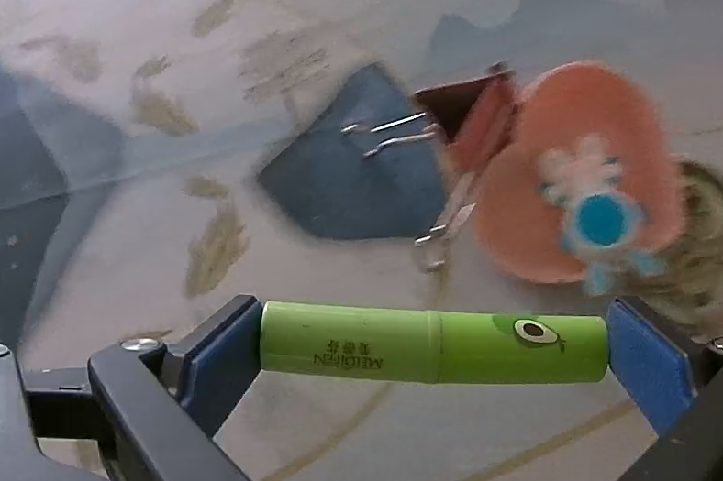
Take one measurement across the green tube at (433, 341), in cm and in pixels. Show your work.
Physical span ≈ 1.6 cm
Edge pixels: (432, 382), (435, 310)
Span in pixels = √((435 − 432)² + (382 − 310)²) = 72 px
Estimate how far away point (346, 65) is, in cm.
29.4
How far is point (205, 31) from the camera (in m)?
0.297
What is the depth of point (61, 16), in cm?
29.2
